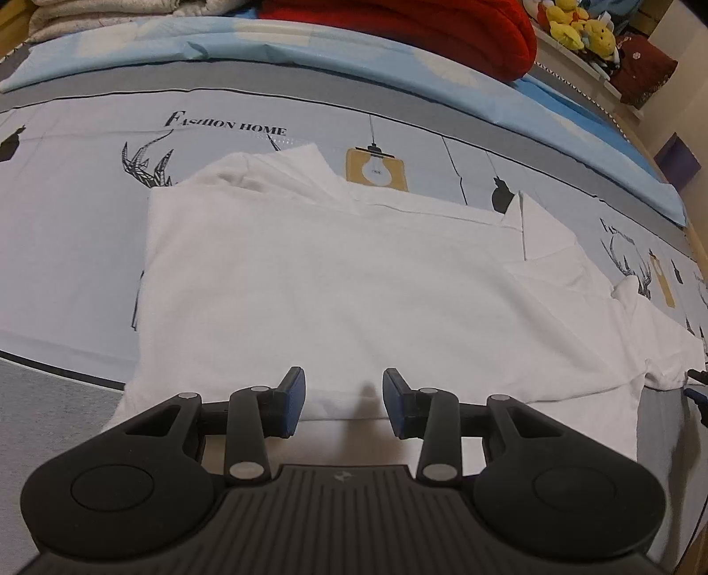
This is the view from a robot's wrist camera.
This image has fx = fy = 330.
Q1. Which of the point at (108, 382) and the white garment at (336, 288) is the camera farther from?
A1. the white garment at (336, 288)

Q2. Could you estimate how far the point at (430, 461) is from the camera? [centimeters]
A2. 6.4 cm

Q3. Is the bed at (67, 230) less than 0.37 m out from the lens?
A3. yes

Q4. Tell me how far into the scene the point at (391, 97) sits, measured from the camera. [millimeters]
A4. 385 mm

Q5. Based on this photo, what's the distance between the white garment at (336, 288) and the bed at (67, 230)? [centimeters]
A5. 22.7 cm

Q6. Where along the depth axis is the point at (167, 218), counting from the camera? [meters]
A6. 0.212 m

